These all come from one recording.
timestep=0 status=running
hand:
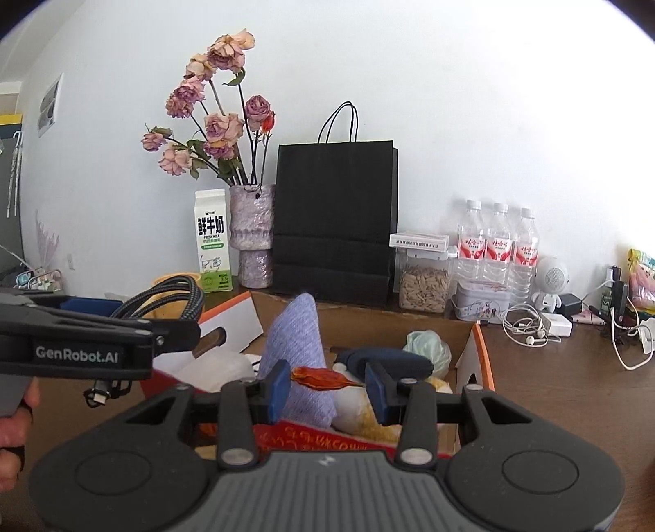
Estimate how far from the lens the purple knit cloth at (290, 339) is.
approx. 10.0 inches
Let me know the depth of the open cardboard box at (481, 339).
approx. 12.0 inches
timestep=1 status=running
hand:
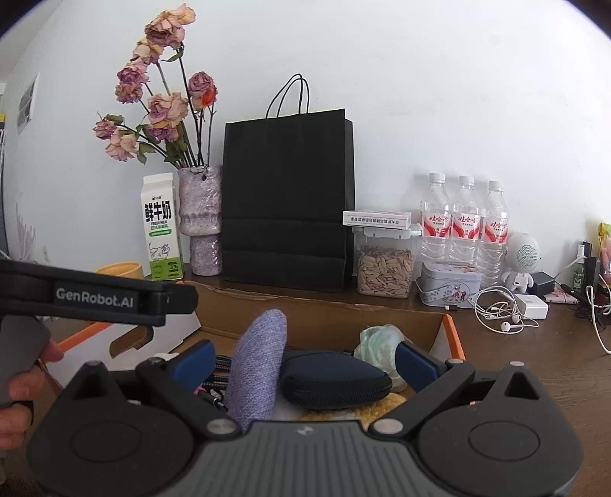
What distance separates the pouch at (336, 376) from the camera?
approx. 6.6 inches
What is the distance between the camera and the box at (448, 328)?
approx. 9.2 inches
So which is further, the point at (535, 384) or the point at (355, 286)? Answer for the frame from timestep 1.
the point at (355, 286)
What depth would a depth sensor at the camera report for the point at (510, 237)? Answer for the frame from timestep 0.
approx. 21.5 inches
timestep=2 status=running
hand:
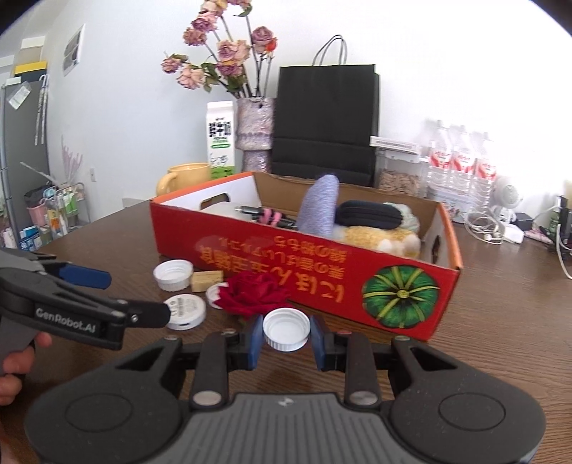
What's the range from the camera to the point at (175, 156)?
approx. 36.8 inches
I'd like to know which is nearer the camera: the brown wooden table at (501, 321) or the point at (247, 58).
the brown wooden table at (501, 321)
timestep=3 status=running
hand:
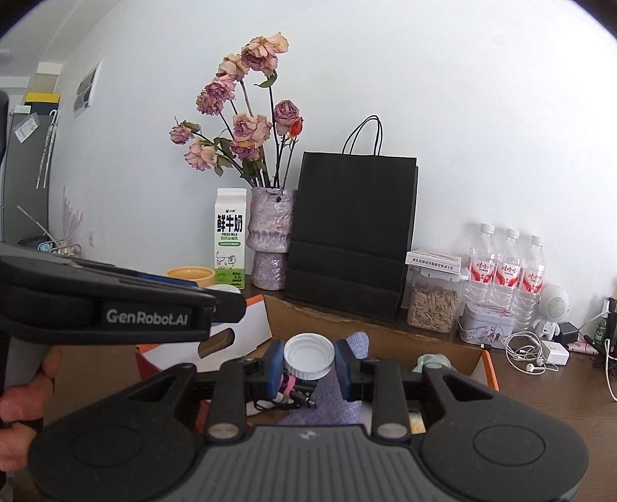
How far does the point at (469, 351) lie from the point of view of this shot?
approx. 12.0 inches
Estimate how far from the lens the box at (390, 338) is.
approx. 13.8 inches
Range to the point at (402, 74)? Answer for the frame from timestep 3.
approx. 21.0 inches
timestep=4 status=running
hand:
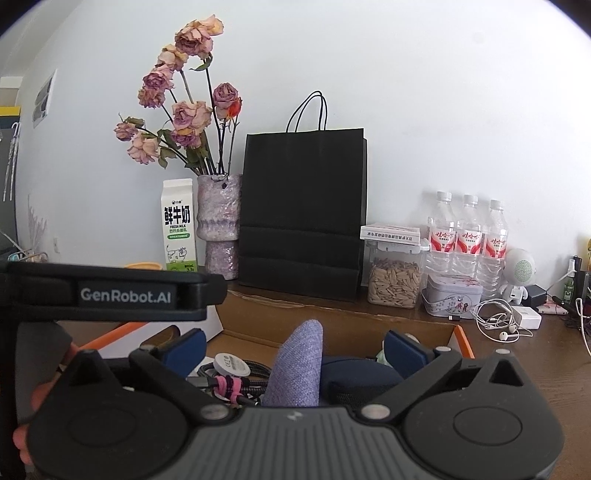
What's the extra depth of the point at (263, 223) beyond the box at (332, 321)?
approx. 9.3 inches
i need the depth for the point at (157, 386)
approx. 2.5 inches
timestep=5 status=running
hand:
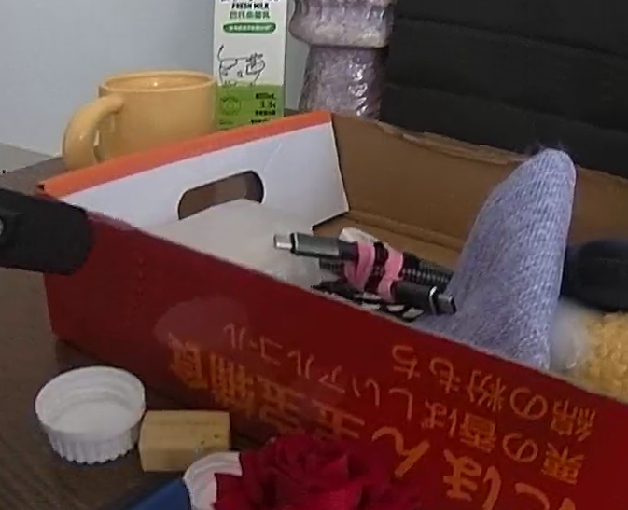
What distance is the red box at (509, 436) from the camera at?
approx. 6.9 inches
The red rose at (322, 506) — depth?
approx. 6.8 inches
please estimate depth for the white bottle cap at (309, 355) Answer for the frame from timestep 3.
approx. 5.7 inches
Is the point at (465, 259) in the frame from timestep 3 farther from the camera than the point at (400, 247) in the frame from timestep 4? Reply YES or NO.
YES
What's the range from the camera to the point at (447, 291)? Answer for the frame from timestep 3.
approx. 19.8 inches
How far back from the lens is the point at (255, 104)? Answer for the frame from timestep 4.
approx. 23.5 inches
